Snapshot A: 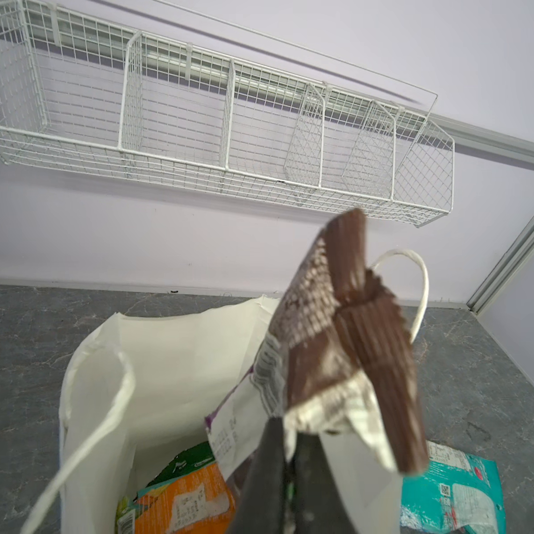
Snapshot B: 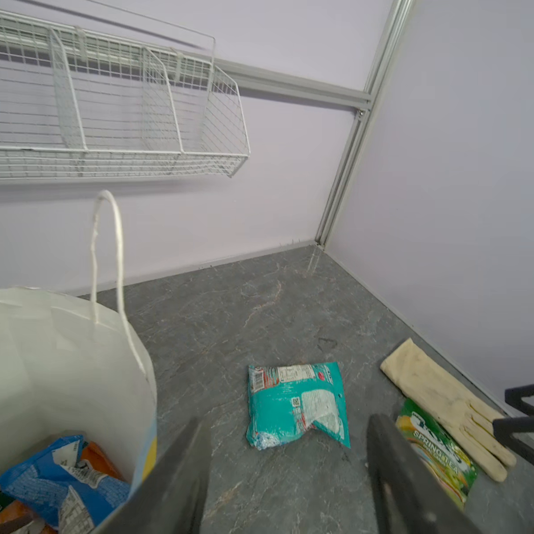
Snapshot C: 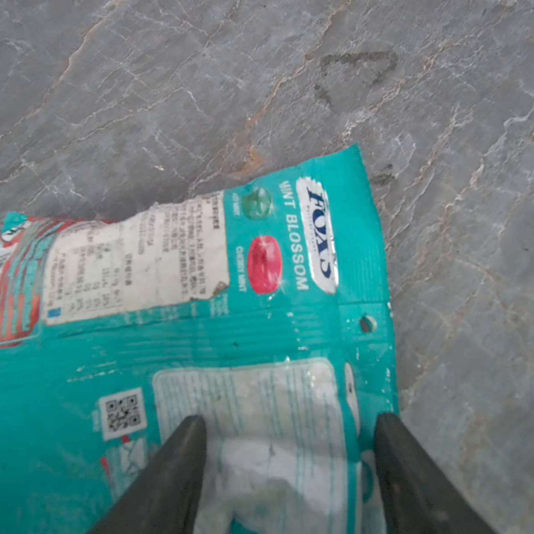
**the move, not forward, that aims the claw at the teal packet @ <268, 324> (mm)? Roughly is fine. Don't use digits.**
Four millimetres to the left and thirty-four millimetres up

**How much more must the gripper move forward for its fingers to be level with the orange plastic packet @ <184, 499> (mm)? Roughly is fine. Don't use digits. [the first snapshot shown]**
Ninety-seven millimetres

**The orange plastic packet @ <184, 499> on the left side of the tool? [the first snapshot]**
Yes

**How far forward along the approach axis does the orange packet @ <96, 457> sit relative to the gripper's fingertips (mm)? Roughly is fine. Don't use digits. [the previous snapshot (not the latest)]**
One hundred twenty-three millimetres

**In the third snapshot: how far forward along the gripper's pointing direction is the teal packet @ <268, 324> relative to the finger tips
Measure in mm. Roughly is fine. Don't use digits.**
Nine millimetres

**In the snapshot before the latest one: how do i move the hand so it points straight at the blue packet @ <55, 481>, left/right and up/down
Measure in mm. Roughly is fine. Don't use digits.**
One hundred eighty-eight millimetres to the left and one hundred seventy-five millimetres down

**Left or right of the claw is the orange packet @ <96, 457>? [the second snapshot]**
Left

